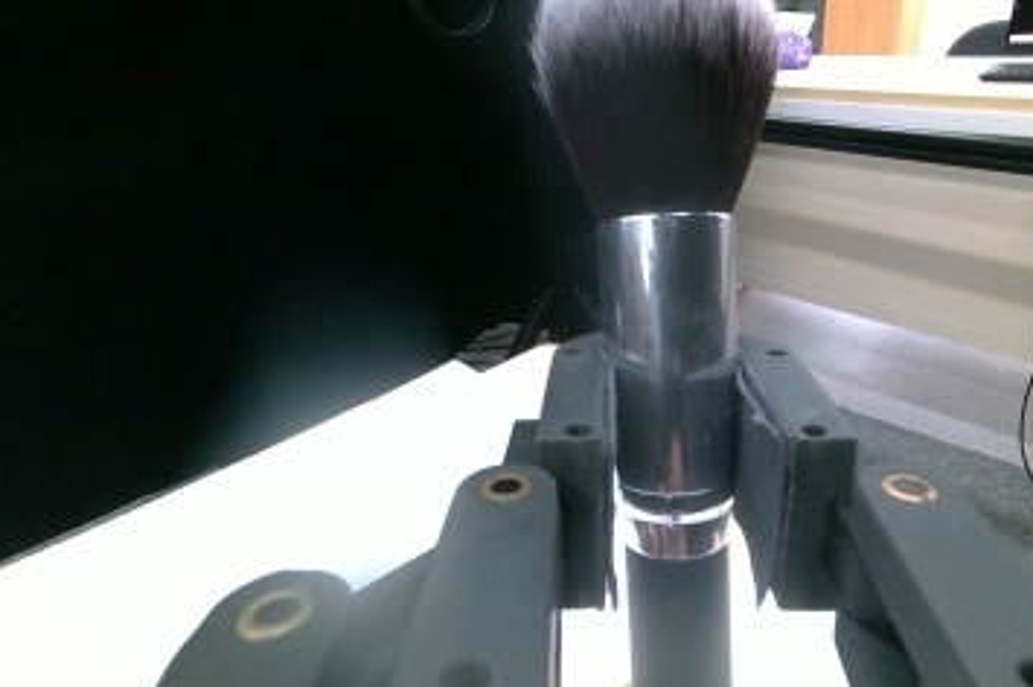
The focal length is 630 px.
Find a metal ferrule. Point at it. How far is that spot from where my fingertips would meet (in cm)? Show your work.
Where the fingertips would meet: at (662, 396), depth ≈ 11.2 cm
Metal ferrule: at (667, 251), depth ≈ 7.9 cm
Ahead = object depth - fingertip depth = 7.9 - 11.2 = -3.3 cm
Right of the fingertips ≈ -0.2 cm
Down from the fingertips ≈ -2.0 cm
Straight-line distance = sqrt(ahead^2 + right^2 + down^2) = sqrt((-3.3)^2 + (-0.2)^2 + (-2.0)^2) = 3.9 cm
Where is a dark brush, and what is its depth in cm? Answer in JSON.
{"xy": [659, 161], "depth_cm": 7.8}
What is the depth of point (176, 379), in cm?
98.5
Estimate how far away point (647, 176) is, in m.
0.079
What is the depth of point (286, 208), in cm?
103.6
